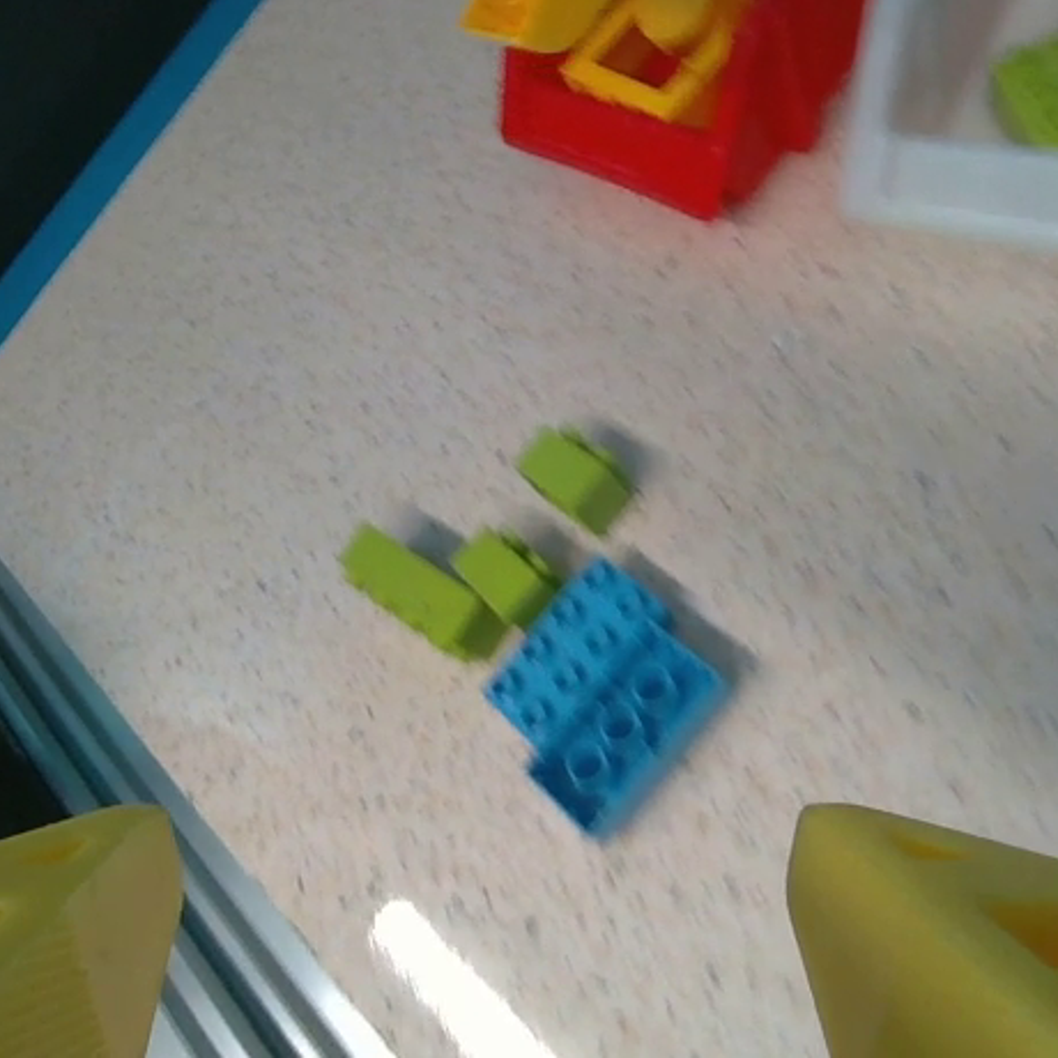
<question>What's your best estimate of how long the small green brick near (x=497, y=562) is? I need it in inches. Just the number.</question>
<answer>1.4</answer>
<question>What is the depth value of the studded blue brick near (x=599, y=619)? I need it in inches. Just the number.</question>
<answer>11.8</answer>
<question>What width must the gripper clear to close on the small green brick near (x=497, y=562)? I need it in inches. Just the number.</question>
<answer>0.9</answer>
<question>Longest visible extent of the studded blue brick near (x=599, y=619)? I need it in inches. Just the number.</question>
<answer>2.5</answer>
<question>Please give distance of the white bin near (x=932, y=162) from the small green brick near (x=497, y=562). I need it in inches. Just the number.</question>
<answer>7.5</answer>
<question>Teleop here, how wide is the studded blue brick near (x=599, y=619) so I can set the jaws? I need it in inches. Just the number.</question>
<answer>1.3</answer>
